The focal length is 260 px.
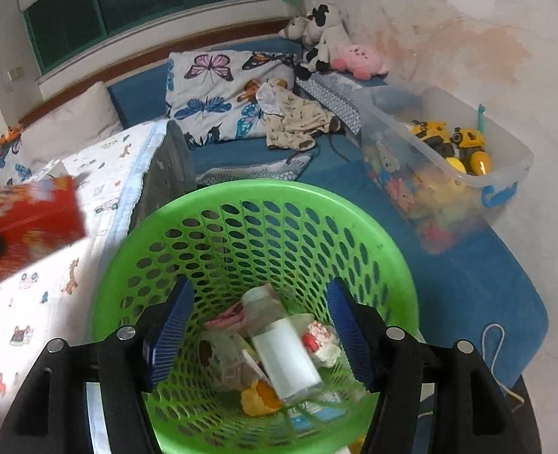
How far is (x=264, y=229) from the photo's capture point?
12.10 inches

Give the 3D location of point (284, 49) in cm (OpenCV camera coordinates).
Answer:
(4.3, -84.8, 103.9)

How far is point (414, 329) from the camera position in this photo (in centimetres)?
16.1

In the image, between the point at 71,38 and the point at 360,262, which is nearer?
the point at 360,262

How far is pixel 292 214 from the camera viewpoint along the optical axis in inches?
11.18

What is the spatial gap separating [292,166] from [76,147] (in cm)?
101.2

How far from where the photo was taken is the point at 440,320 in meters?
0.422

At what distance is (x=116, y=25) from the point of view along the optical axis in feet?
3.963

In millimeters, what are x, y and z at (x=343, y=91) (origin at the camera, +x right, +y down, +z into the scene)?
(242, -485, 829)

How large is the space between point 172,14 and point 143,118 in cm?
101.2

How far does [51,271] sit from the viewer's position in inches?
9.08

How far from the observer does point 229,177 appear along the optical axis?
0.812 m

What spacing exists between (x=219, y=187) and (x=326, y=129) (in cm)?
74.4

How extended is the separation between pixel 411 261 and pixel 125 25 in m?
2.250

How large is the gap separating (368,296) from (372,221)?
0.074 m

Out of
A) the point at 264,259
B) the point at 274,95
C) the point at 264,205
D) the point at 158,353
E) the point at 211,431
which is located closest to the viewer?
the point at 158,353

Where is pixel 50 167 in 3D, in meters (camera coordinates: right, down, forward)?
(-0.391, -0.098, 0.306)

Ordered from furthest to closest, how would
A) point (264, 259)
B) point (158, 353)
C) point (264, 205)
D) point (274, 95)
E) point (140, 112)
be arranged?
1. point (140, 112)
2. point (274, 95)
3. point (264, 259)
4. point (264, 205)
5. point (158, 353)

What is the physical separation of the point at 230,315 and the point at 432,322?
38.4 cm

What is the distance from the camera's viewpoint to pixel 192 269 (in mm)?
305

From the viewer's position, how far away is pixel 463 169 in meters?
0.431

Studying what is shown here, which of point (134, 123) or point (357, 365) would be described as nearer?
point (357, 365)

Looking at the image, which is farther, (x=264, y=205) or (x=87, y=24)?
(x=87, y=24)
